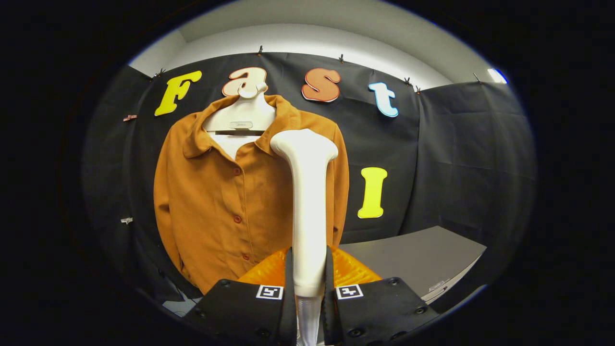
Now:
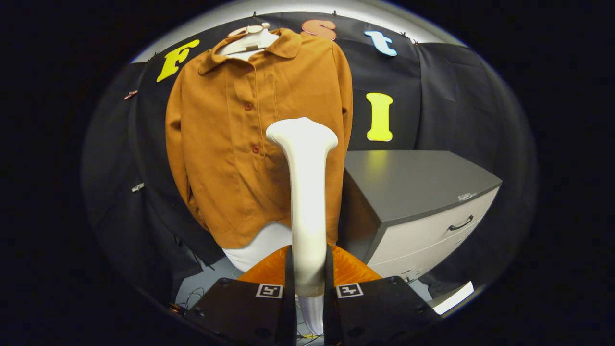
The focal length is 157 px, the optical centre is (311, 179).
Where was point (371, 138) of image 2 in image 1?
[362, 216]
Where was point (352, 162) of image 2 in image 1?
hidden
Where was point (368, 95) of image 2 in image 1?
[363, 171]
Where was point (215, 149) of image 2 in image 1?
[205, 248]
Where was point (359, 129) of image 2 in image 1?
[352, 210]
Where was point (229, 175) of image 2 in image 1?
[219, 270]
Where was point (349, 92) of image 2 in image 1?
[343, 206]
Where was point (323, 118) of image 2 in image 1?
hidden
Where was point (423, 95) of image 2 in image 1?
[418, 162]
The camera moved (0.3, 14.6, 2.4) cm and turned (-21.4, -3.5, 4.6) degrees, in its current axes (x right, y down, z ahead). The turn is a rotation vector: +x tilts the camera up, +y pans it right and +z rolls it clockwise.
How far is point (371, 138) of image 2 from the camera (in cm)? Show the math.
Same point in image 1: (362, 216)
Lens distortion: too large to triangulate
Depth ≈ 79.8 cm
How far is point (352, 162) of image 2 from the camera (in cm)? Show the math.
Same point in image 1: hidden, so can't triangulate
Depth ≈ 38.4 cm
